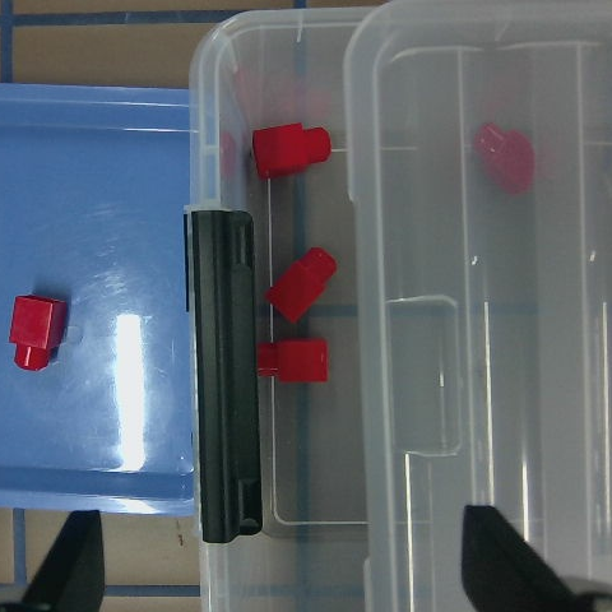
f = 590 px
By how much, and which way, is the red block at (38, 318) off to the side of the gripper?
Left: 16.6 cm.
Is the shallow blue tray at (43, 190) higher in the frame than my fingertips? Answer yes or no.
Yes.
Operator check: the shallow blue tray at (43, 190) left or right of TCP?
Left.
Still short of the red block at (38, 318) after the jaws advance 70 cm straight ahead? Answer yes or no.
No.
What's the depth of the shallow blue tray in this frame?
48.6 cm.
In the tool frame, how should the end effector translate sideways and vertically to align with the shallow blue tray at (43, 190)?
Left: 17.0 cm and up: 11.7 cm.
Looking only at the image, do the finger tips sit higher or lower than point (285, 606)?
Higher.
